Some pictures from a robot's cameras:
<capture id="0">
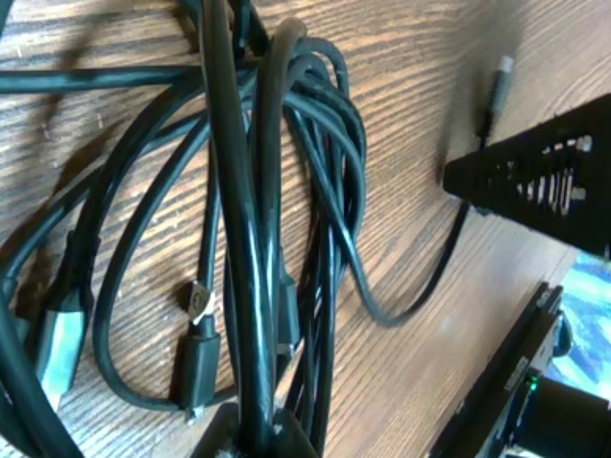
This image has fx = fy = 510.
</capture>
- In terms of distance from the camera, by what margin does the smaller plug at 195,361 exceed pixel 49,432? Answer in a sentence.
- The smaller plug at 195,361 is farther by 2.4 inches.
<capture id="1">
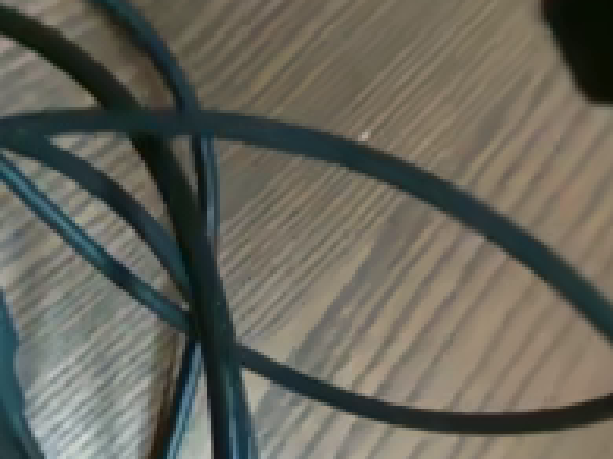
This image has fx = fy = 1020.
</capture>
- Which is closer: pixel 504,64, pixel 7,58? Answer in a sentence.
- Pixel 7,58 is closer to the camera.
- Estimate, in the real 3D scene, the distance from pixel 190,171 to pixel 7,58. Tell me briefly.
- Just about 1.9 inches.
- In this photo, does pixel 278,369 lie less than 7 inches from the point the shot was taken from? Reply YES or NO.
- NO
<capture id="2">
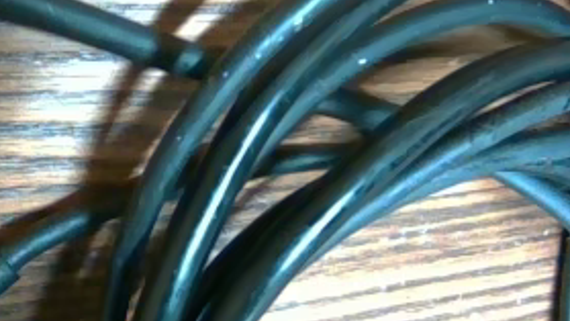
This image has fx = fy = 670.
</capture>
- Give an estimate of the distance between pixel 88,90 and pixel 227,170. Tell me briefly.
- Looks like 0.7 inches.
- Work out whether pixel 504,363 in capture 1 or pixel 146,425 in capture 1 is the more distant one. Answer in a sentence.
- Pixel 504,363 in capture 1 is the more distant one.
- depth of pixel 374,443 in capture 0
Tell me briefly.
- Close to 11.1 inches.
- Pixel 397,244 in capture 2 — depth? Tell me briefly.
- About 4.3 inches from the camera.
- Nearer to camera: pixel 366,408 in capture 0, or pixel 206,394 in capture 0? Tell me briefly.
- Going with pixel 206,394 in capture 0.
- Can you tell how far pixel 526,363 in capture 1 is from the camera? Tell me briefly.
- Estimated at 11.6 inches.
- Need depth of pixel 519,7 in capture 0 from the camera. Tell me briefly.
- About 11.9 inches.
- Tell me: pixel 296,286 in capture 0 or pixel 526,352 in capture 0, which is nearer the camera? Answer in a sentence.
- Pixel 296,286 in capture 0 is closer to the camera.
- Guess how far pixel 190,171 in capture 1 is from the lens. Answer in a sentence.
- I'd say 9.3 inches.
